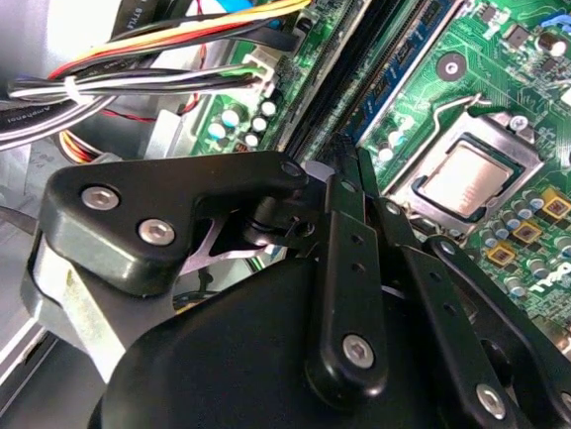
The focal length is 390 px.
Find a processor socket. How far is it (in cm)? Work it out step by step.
Pixel: (469, 176)
Opposite edges: (443, 207), (489, 156)
Apparent span = √((489 - 443)² + (207 - 156)²) = 69 px
True span ≈ 3.2 cm
Distance = focal length · true span / apparent span = 390 · 3.2 / 69 = 18.1 cm
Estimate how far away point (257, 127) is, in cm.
17.1
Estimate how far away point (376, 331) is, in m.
0.071
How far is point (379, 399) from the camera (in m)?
0.067
